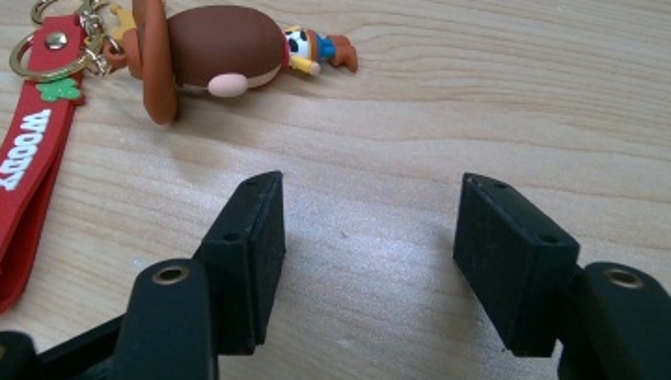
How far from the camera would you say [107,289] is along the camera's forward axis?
0.343 feet

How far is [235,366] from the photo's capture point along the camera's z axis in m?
0.097

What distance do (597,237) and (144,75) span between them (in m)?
0.132

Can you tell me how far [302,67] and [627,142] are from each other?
0.353 feet

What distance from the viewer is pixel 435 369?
9.7 centimetres

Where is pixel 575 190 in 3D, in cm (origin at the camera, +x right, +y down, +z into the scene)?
(7.2, 0.0, 12.1)

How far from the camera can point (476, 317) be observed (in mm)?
103

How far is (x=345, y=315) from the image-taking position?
0.336 feet

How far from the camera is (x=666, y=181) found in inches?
4.82

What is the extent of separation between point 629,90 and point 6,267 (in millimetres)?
198

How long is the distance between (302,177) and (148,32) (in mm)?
56

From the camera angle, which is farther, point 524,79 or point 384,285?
point 524,79

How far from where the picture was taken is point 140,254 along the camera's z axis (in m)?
0.109

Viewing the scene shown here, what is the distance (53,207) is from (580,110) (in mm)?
168

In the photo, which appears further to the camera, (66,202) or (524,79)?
(524,79)

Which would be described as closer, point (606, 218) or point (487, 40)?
point (606, 218)

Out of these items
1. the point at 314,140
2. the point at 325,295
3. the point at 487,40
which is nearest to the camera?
the point at 325,295

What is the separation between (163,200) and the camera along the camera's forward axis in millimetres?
117

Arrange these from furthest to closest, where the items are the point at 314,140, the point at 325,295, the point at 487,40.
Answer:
1. the point at 487,40
2. the point at 314,140
3. the point at 325,295

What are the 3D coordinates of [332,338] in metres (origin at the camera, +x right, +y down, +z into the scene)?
(-0.001, 0.037, 0.100)

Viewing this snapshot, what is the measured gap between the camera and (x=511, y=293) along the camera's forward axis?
0.072 m

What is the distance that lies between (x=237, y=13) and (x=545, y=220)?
10.1cm

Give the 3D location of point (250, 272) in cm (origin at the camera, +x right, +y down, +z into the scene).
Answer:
(-1.4, 1.4, 6.9)
